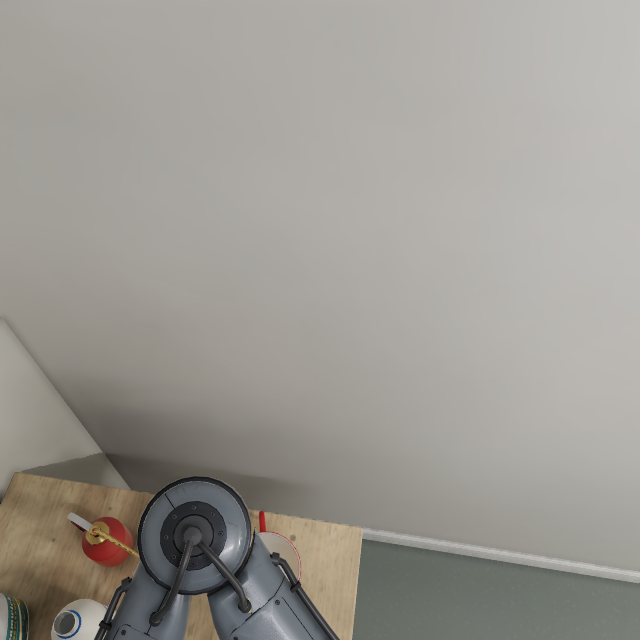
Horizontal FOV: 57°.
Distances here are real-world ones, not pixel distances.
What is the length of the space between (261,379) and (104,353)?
310 mm

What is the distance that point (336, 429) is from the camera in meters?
1.29

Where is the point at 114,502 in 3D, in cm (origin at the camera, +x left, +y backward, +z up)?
(41.2, -117.2, -36.6)

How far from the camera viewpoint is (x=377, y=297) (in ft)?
2.81

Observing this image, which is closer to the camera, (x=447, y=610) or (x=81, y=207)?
(x=81, y=207)

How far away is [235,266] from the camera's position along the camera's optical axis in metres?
0.84

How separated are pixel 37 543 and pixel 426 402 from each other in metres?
0.79

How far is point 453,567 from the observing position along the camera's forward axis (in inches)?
78.29

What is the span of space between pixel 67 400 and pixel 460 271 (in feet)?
3.33

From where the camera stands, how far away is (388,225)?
726 mm

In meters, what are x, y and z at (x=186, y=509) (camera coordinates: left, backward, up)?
(0.114, -0.500, -0.162)

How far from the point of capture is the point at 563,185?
634mm

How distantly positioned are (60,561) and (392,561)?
3.955 feet

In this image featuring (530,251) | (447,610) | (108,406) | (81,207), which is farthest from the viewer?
(447,610)

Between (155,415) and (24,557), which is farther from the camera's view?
(155,415)

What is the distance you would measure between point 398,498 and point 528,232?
111.3 cm

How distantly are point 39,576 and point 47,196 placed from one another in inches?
28.98

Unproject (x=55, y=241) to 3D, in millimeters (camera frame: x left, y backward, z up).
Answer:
(386, -854, 115)

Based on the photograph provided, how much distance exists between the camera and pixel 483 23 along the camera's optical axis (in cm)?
50.1

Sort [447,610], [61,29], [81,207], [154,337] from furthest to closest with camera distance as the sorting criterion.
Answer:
[447,610], [154,337], [81,207], [61,29]

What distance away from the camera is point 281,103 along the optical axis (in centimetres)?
59.8

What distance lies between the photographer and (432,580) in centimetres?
196.3

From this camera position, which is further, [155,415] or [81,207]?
[155,415]
